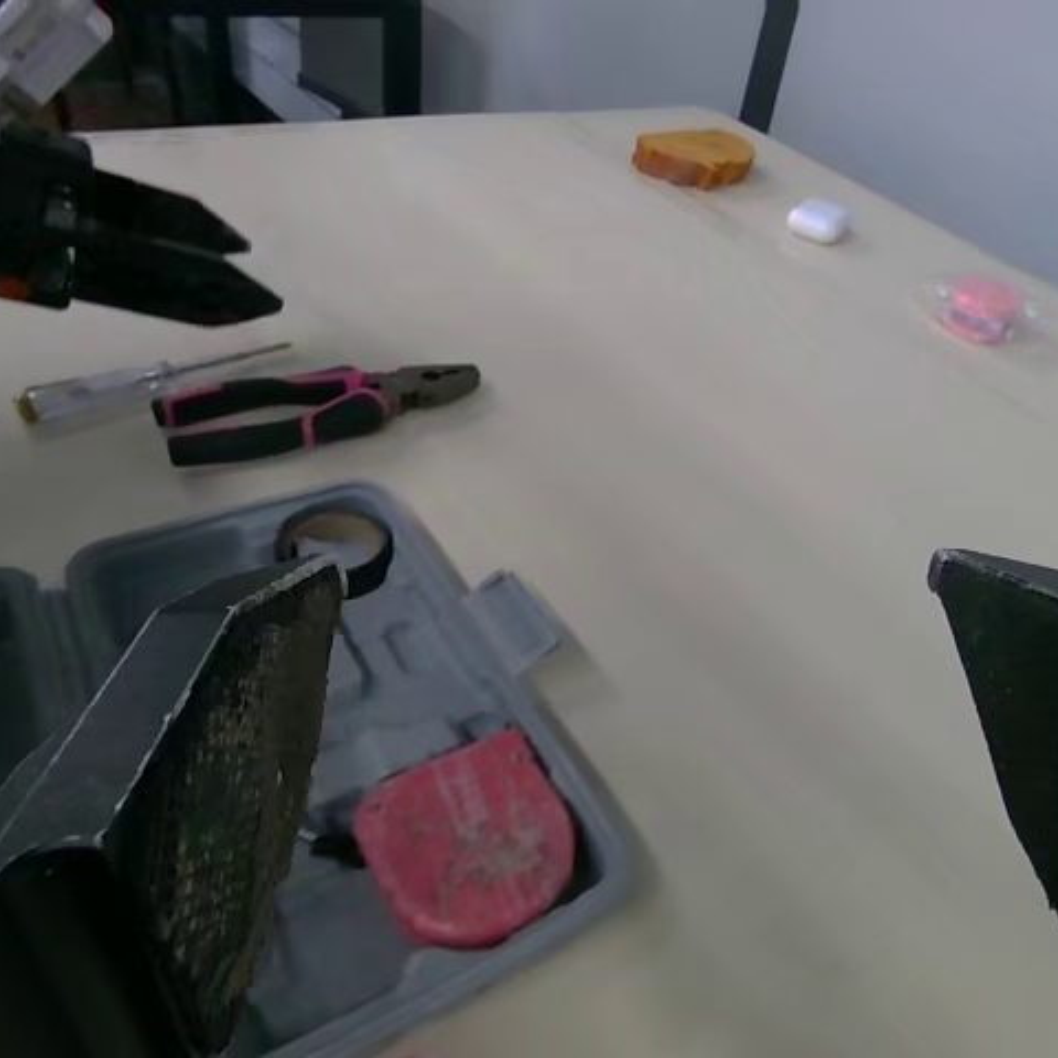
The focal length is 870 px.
width (the scuffed red tape measure) (mm): 57
nearer of the thin screwdriver and the scuffed red tape measure: scuffed red tape measure
straight-line distance the scuffed red tape measure at (463,836) to the thin screwdriver at (49,402) (mm): 288
